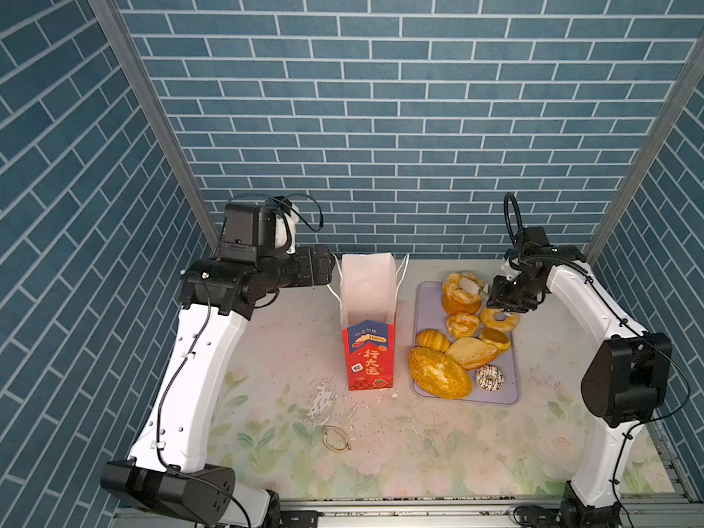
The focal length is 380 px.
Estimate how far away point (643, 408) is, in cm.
54.6
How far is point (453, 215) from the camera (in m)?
1.141
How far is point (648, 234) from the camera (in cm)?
100.2
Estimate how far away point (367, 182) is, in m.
1.062
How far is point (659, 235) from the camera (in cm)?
95.5
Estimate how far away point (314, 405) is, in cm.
92.7
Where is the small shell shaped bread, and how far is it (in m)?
(460, 323), 1.034 m
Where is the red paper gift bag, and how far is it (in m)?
(368, 278), 0.930 m
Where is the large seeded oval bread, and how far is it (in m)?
(433, 370), 0.907 m
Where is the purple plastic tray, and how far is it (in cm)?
(430, 312), 111.2 cm
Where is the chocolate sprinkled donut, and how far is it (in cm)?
(488, 378), 95.0 cm
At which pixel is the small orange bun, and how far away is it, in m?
(495, 337), 0.987 m
